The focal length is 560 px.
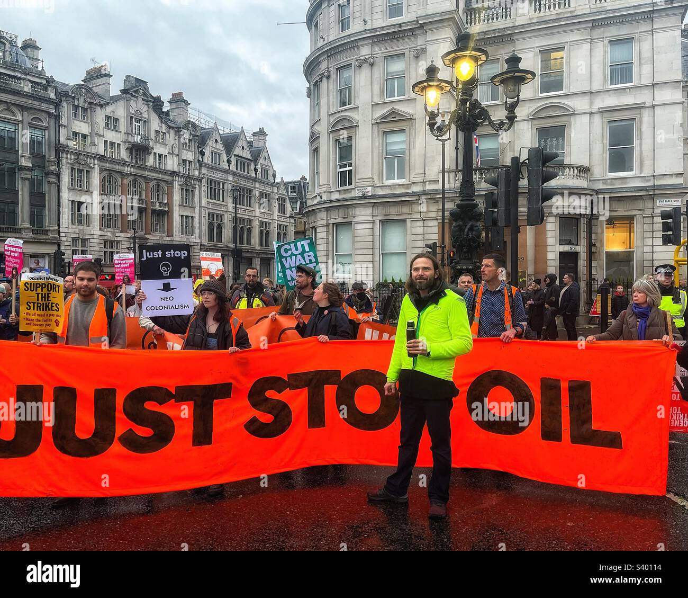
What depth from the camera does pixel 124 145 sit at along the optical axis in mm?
54469

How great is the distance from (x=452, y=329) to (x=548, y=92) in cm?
2577

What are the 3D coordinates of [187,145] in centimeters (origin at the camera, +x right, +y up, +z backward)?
(-1730, 1692, -6156)

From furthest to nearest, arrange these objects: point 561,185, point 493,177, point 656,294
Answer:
point 561,185 → point 493,177 → point 656,294

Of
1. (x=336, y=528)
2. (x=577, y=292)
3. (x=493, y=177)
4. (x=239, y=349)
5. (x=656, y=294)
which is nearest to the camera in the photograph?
(x=336, y=528)

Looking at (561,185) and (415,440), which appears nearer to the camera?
(415,440)

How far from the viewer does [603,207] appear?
85.0 ft

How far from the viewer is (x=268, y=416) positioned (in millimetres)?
5281

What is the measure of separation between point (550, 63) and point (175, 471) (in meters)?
27.5

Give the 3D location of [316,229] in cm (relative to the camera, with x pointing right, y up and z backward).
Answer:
(-152, 387, -3106)

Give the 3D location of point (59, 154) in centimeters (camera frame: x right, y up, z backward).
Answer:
(-2493, 1262, -4878)

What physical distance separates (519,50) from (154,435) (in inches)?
1078

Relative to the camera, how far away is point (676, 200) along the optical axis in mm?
19625

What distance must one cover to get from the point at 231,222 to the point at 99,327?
63.8 metres

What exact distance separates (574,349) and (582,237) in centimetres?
2243

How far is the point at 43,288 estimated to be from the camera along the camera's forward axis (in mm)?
5117

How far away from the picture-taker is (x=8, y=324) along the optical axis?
8719 mm

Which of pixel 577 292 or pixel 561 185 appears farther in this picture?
pixel 561 185

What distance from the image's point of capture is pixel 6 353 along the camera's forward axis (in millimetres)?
4773

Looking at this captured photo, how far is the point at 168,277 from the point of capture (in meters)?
6.45

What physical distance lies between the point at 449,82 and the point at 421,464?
8361mm

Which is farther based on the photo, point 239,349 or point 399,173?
point 399,173

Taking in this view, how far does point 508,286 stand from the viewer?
6148 mm
